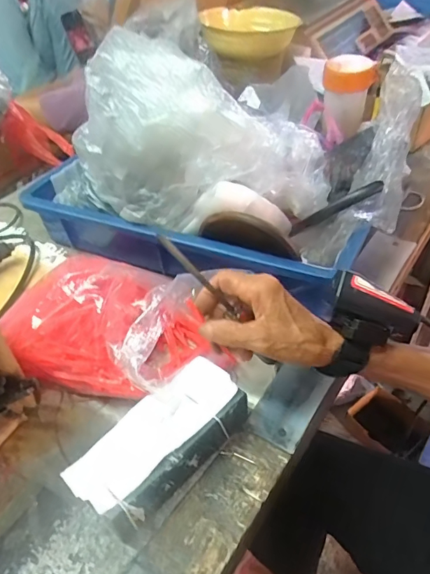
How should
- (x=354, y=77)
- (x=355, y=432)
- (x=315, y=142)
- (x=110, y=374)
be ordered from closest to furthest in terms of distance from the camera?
(x=110, y=374), (x=315, y=142), (x=354, y=77), (x=355, y=432)

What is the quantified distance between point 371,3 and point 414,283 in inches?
28.08

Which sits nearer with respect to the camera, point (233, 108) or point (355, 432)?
point (233, 108)

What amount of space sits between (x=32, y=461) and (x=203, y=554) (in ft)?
0.59

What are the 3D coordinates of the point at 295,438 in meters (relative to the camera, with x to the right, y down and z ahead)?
(0.072, 0.137, 0.394)

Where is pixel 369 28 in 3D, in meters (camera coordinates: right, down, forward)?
(0.377, -0.626, 1.159)

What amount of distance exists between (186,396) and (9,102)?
0.80m

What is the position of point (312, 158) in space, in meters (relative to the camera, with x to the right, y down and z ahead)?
(0.118, -0.154, 0.564)

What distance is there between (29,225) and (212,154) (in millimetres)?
371

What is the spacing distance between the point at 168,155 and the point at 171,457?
0.985 feet

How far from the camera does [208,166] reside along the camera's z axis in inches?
16.60

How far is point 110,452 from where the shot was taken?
0.35 meters

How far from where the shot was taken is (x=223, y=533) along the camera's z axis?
1.124ft

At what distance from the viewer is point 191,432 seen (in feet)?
1.18

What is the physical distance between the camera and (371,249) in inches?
22.06

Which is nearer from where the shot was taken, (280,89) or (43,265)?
(43,265)

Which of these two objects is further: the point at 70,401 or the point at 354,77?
the point at 354,77

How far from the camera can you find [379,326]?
0.34 meters

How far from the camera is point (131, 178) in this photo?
0.52 metres

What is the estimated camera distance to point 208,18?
0.91 m

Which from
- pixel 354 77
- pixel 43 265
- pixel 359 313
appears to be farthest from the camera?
pixel 354 77

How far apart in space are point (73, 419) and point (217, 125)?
309 mm

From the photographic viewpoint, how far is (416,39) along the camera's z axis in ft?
3.77
